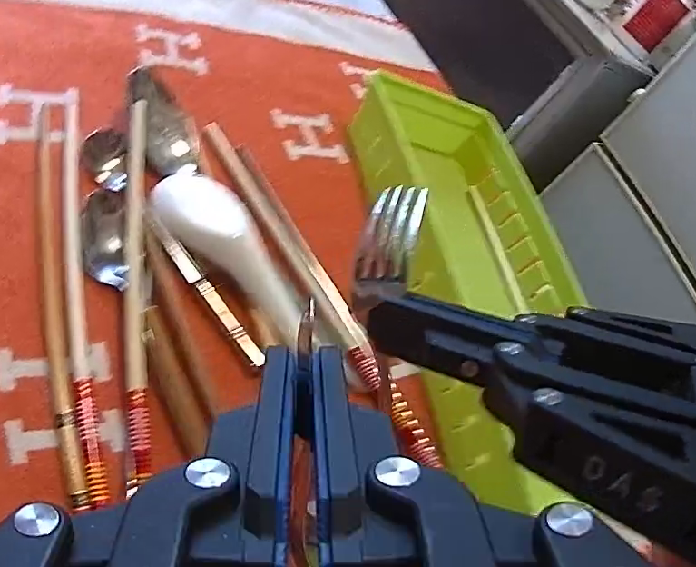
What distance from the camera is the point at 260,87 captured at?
361mm

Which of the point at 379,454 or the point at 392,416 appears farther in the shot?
the point at 392,416

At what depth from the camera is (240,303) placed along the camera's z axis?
0.26 m

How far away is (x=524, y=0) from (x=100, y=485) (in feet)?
2.85

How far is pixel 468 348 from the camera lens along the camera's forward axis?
0.16m

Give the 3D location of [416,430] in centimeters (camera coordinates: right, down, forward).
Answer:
(3.5, 7.4, 27.2)

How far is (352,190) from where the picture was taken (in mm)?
354

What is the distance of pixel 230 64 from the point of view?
35.6 centimetres

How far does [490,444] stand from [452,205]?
0.20m

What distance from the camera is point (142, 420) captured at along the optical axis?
0.20 m

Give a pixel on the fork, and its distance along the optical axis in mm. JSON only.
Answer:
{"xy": [393, 230], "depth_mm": 188}

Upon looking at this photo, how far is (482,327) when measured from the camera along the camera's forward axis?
0.17 meters

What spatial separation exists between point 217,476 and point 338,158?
303mm

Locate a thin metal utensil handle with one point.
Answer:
(307,339)

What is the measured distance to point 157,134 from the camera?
266 millimetres

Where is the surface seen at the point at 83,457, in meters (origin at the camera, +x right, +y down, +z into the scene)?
(-0.093, 0.066, 0.180)

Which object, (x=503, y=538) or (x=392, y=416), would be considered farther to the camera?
(x=392, y=416)

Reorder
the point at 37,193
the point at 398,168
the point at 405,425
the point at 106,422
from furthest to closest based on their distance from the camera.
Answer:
the point at 398,168 → the point at 405,425 → the point at 37,193 → the point at 106,422
